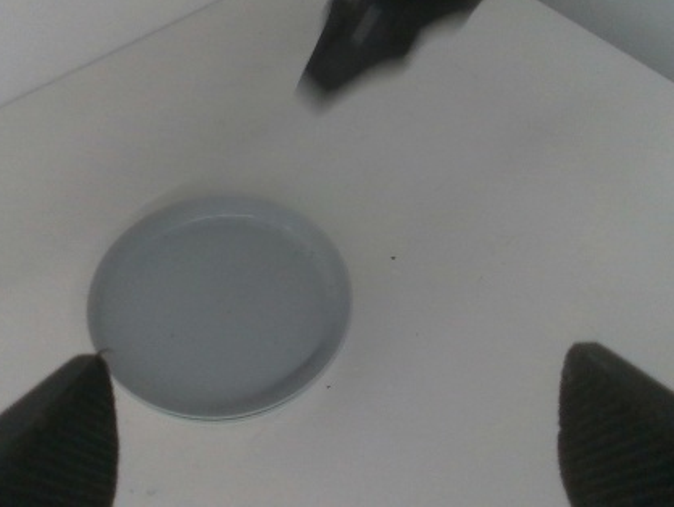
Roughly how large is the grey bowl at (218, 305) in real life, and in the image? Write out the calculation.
Physical span ≈ 18.9 cm
Opposite edges: (89, 308), (349, 308)
Span in the image = 349 - 89 = 260 px
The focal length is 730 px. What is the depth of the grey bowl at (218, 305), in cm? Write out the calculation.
Depth = focal length * physical span / span in the image = 730 * 18.9 / 260 = 53.1 cm
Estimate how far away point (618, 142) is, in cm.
67.1
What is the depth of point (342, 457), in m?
0.484
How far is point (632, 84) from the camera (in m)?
0.720
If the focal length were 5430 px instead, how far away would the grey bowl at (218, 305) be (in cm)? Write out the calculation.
Depth = focal length * physical span / span in the image = 5430 * 18.9 / 260 = 394.7 cm
